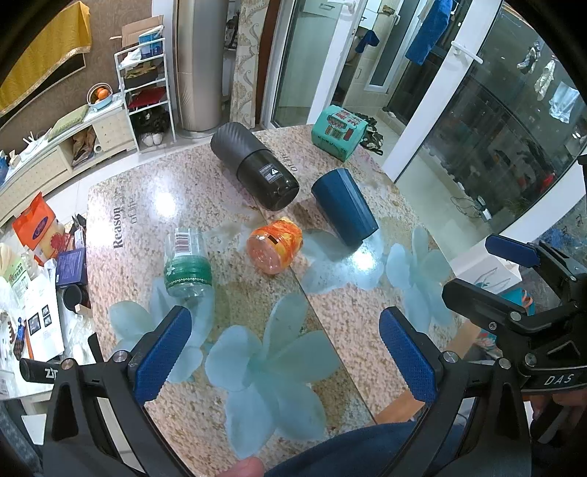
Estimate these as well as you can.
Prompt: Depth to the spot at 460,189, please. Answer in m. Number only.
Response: 1.852

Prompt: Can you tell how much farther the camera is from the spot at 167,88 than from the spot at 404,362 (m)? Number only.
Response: 1.003

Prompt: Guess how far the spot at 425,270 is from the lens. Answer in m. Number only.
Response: 0.393

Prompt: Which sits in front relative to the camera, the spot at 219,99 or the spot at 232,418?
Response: spot at 232,418

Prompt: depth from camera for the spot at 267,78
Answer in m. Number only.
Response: 1.369

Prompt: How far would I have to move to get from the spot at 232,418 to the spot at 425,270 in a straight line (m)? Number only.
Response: 0.428

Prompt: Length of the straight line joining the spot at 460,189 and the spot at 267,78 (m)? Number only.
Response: 2.168

